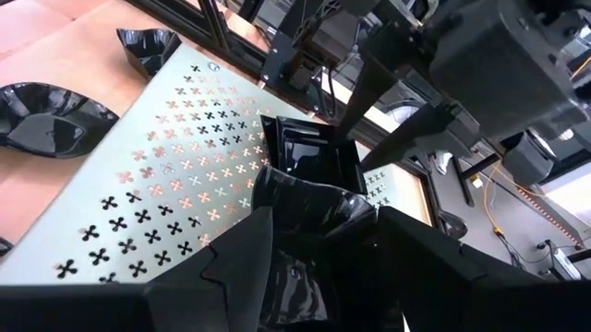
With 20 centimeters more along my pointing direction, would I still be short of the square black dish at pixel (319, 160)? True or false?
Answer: false
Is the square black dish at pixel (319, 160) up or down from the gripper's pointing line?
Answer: down
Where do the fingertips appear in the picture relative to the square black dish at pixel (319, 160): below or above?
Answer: below
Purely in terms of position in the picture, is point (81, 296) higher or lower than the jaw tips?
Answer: lower
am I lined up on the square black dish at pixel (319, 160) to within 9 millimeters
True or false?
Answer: false
